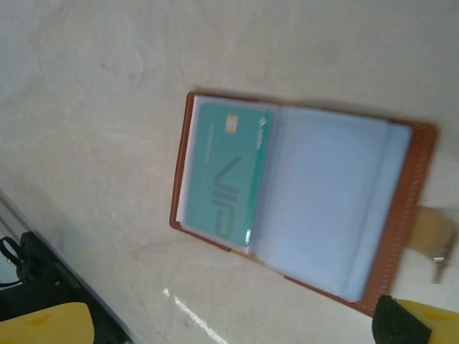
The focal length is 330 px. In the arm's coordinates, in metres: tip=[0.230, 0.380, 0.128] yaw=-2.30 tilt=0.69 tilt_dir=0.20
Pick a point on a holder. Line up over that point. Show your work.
Holder: pixel (325, 210)
Spot straight below the gripper: (338, 247)
Error right in the image: about -0.007 m
Error up in the image: about 0.020 m
Image right, in the arm's axes = (cos(yaw), sin(yaw)) = (cos(-2.30), sin(-2.30)) = (-0.666, -0.746)
Image up, in the arm's axes = (-sin(yaw), cos(yaw)) = (0.746, -0.666)
Move = error right * image right + error up * image up = -0.007 * (-0.666, -0.746) + 0.020 * (0.746, -0.666) = (0.020, -0.008) m
Goal = tip + move = (0.230, 0.380) + (0.020, -0.008) = (0.250, 0.372) m
Length of the move = sqrt(0.020^2 + (-0.008)^2) = 0.022 m
Lined up to begin with (within 0.02 m)? 0.022 >= 0.02, so no
